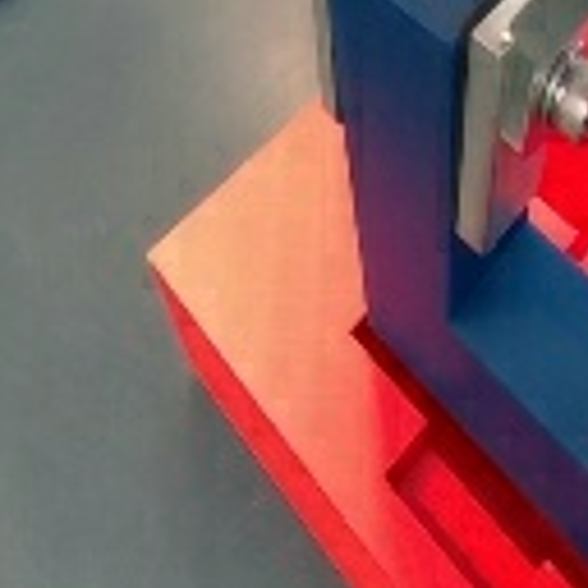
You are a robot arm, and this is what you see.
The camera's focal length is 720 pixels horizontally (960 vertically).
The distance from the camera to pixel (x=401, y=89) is 13 cm.
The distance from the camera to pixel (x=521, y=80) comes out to 11 cm.
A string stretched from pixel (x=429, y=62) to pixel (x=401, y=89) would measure 1 cm.
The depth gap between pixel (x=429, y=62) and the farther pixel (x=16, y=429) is 16 cm.
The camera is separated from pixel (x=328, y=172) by 24 cm.
